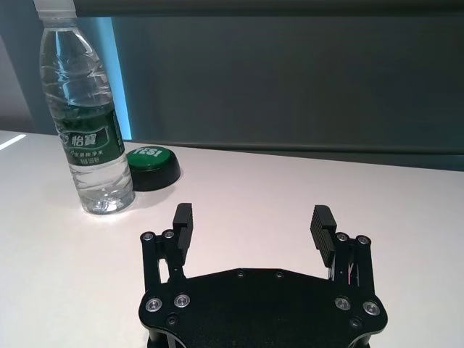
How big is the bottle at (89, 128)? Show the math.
True size ≈ 20.7 cm
Edges: (53, 18), (117, 210)
Size in the image = sqrt((117 - 53)^2 + (210 - 18)^2) = 202 px
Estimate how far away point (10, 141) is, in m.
0.54
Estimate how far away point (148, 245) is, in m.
0.14
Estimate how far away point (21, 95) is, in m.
0.60
